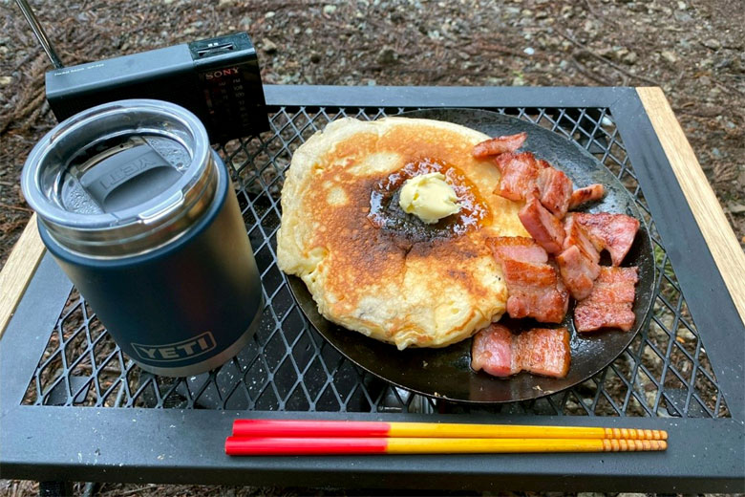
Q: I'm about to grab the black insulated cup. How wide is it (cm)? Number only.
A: 8.5
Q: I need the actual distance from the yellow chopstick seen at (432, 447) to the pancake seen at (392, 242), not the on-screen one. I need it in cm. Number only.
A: 11.7
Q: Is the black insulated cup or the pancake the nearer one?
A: black insulated cup
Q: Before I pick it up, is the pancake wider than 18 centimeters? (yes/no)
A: no
